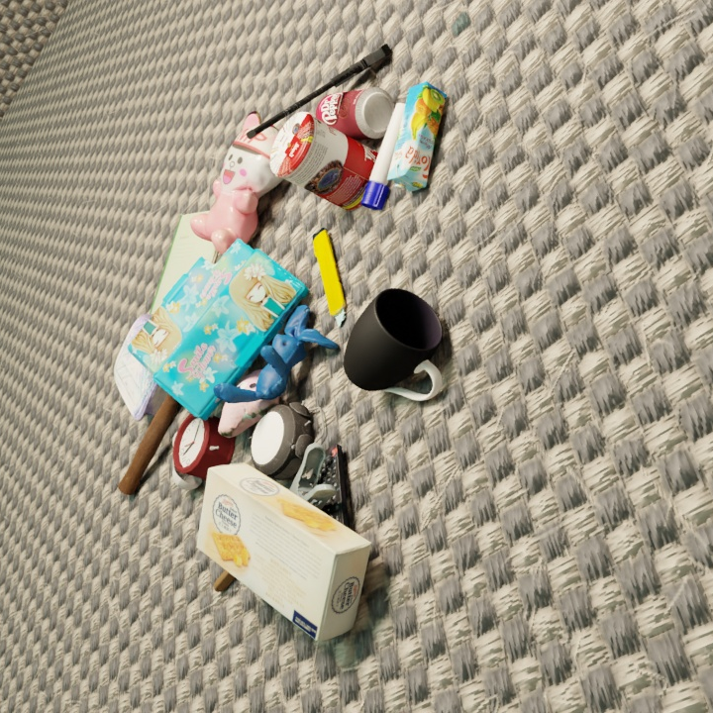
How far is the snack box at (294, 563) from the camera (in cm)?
97.9
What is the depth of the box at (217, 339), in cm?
123.5
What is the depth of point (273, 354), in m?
1.10
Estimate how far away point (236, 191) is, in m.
1.33
